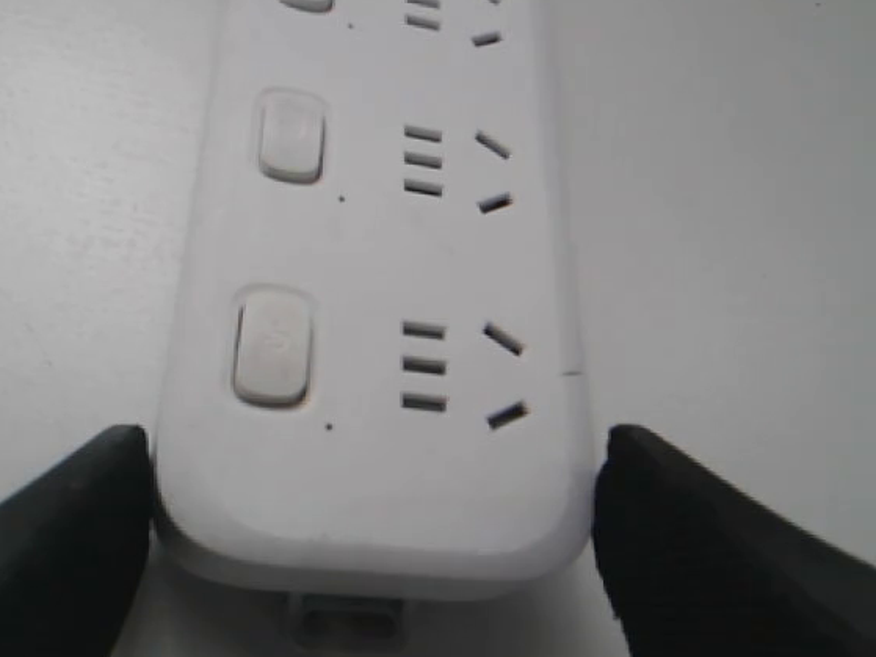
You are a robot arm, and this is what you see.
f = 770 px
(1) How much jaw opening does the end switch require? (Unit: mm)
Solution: The end switch: about 12 mm.
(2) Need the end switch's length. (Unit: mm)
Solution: It measures roughly 20 mm.
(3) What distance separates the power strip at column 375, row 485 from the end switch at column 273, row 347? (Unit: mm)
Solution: 27 mm
